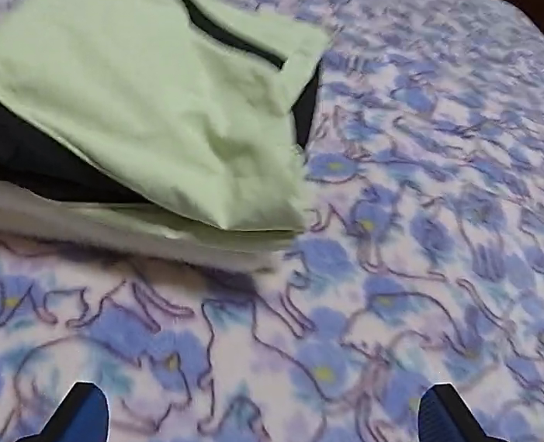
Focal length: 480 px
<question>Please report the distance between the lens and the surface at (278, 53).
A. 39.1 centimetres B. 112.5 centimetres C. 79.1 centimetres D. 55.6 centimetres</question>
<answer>A.</answer>
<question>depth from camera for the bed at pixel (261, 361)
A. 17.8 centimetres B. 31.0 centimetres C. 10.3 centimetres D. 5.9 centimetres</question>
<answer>B.</answer>
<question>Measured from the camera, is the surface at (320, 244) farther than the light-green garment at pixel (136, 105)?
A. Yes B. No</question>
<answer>A.</answer>
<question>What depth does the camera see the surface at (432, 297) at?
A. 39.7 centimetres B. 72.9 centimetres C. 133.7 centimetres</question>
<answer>A.</answer>
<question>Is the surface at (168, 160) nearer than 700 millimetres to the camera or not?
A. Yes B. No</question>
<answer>A.</answer>
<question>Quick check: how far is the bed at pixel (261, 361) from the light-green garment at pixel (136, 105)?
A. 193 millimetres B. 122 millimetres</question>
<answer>A.</answer>
